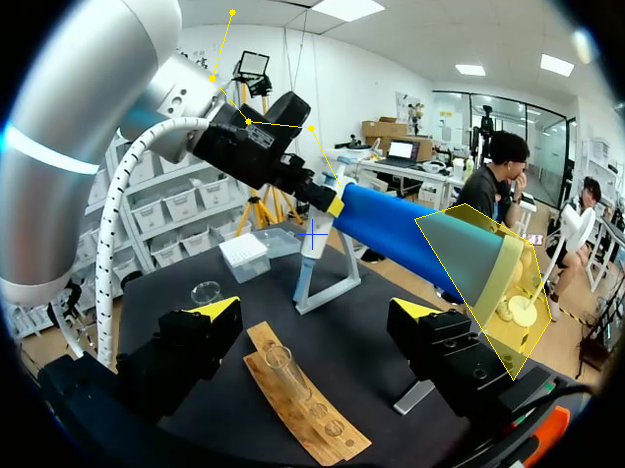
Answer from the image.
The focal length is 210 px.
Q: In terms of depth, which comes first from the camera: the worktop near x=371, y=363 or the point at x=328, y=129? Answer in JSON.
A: {"result": "worktop near x=371, y=363"}
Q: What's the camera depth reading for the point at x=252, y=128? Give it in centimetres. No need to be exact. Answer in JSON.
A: {"result_cm": 17}
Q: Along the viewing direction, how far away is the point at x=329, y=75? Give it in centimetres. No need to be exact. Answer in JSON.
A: {"result_cm": 233}
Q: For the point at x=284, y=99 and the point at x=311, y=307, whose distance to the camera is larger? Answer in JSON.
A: {"result": "point at x=311, y=307"}
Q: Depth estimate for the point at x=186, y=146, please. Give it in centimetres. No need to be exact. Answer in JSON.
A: {"result_cm": 14}
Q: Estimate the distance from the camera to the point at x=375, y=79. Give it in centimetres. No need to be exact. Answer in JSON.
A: {"result_cm": 279}
